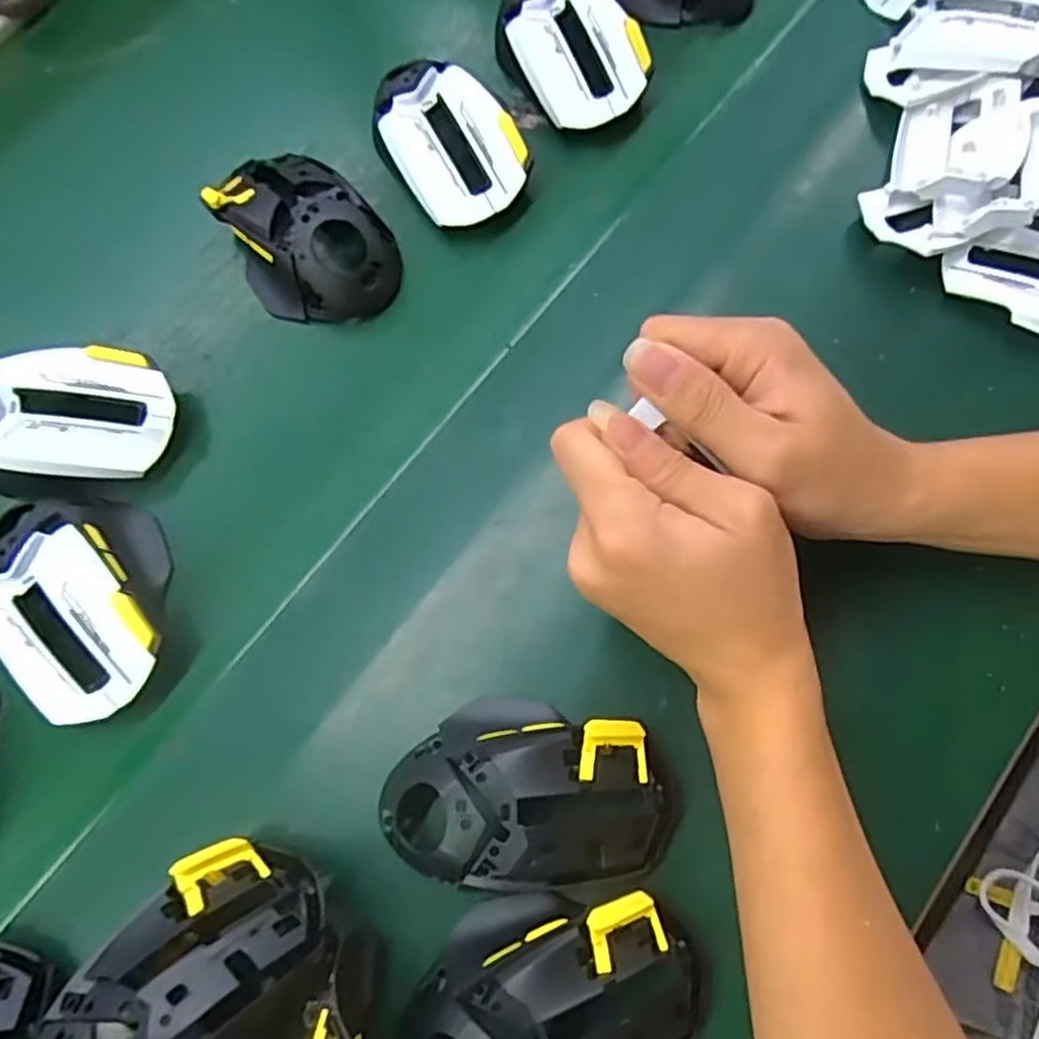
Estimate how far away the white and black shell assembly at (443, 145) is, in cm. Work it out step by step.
Edge pixels: (395, 68), (504, 213)
Physical span ≈ 9.8 cm
Span in pixels = √((504 − 395)² + (213 − 68)²) = 181 px
Focal length ≈ 730 px
Distance from the camera = focal length × physical span ÷ span in pixels = 730 × 9.8 ÷ 181 = 39.5 cm
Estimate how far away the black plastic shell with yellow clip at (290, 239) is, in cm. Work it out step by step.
Edge pixels: (262, 159), (357, 322)
Physical span ≈ 10.0 cm
Span in pixels = √((357 − 262)² + (322 − 159)²) = 189 px
Distance from the camera = focal length × physical span ÷ span in pixels = 730 × 10.0 ÷ 189 = 38.6 cm
